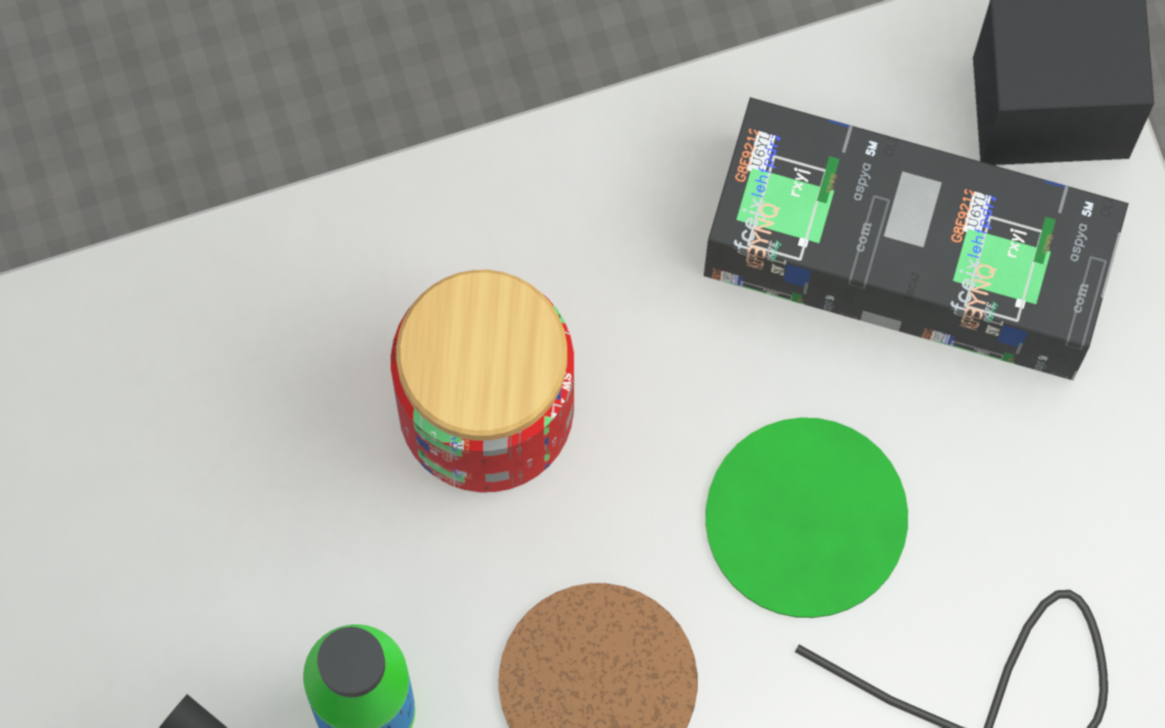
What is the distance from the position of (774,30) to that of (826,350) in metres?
0.94

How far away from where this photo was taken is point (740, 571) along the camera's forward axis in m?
2.16

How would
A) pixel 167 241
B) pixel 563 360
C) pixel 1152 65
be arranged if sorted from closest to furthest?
pixel 563 360
pixel 167 241
pixel 1152 65

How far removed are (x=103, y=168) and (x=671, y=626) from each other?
3.385 feet

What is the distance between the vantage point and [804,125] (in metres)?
2.14

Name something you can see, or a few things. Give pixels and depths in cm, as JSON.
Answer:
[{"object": "coaster", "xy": [806, 517], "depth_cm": 216.7}, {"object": "jar", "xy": [483, 380], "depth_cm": 206.0}]

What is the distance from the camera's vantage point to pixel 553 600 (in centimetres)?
215.8

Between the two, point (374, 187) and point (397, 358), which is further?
point (374, 187)

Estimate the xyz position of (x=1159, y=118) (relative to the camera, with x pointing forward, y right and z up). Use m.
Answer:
(3.093, 0.396, 0.169)

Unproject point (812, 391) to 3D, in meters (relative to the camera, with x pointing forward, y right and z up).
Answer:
(2.186, 0.112, -0.013)

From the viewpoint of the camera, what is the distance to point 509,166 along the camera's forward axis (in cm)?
221.1

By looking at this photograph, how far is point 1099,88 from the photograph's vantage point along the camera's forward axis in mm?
2118

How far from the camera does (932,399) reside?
218.5cm

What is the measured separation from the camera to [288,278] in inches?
86.52

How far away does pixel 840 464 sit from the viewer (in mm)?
2173

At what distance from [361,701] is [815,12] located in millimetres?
1184

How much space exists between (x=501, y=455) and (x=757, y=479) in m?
0.15

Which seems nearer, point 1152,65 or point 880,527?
point 880,527
